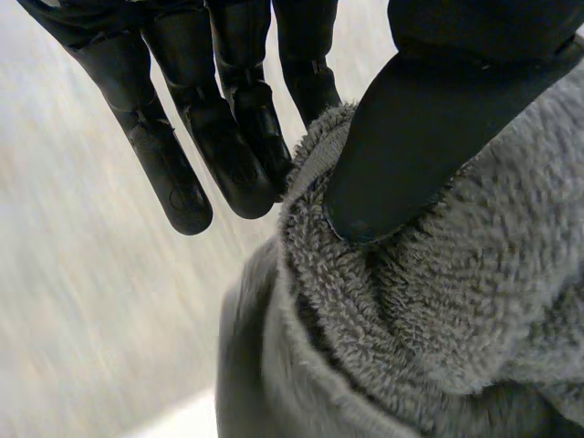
the surface at <39, 375> depth from viewpoint ... 45.6 cm
depth reading for the surface at <52, 189> ... 47.1 cm
the surface at <334, 67> vs the surface at <99, 411> farther ... the surface at <334, 67>
the surface at <26, 262> depth value ... 45.7 cm
distance camera to the surface at <52, 417> ... 45.8 cm
the surface at <52, 189> to the surface at <52, 417> straight line ... 29.6 cm
range to the surface at <59, 406> ... 46.2 cm
